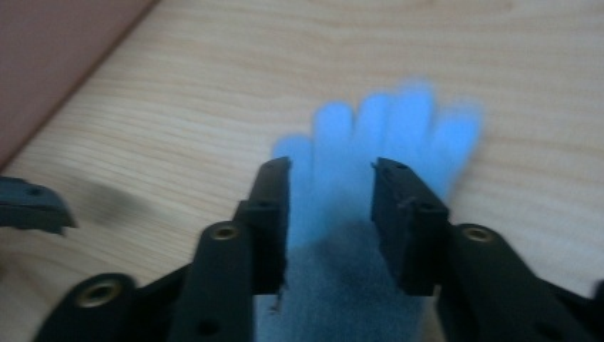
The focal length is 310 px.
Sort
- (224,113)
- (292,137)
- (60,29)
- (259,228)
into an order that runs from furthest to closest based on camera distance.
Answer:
(60,29), (224,113), (292,137), (259,228)

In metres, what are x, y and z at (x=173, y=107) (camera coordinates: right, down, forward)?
(-0.079, -0.039, 0.191)

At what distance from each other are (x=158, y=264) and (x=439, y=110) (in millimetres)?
150

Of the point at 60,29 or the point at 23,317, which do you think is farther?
the point at 60,29

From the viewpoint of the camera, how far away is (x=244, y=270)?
0.191 ft

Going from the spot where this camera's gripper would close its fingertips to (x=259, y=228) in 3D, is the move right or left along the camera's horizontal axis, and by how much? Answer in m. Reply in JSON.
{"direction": "left", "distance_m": 0.019}

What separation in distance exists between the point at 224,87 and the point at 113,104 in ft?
0.260

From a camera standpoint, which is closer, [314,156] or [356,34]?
[314,156]

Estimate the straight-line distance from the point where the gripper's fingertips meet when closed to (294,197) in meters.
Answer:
0.014

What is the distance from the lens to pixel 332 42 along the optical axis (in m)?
0.192

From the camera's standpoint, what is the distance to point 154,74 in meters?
0.212

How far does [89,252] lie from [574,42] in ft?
0.863

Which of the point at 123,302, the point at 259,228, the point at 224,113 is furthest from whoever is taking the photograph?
the point at 224,113

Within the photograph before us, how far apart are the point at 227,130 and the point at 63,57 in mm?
135

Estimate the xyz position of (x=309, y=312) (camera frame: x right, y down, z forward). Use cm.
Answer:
(0.2, 4.0, 8.8)

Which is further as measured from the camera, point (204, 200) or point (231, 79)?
point (231, 79)

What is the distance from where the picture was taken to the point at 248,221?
0.074 m

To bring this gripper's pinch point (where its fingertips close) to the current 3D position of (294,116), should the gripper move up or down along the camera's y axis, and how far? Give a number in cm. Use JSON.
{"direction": "up", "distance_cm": 3.6}

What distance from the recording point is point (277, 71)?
7.43 inches

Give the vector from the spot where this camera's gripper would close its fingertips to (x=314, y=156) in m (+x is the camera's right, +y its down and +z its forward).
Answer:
(-0.003, -0.013, 0.021)

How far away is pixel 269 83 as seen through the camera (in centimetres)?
18.5

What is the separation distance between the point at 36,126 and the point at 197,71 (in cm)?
11.2

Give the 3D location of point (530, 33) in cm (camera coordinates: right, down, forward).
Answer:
(12.2, -7.3, 16.4)

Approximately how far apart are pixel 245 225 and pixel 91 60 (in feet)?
0.747

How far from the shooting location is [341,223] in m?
0.102

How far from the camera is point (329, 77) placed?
0.580 ft

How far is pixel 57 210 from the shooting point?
0.117 metres
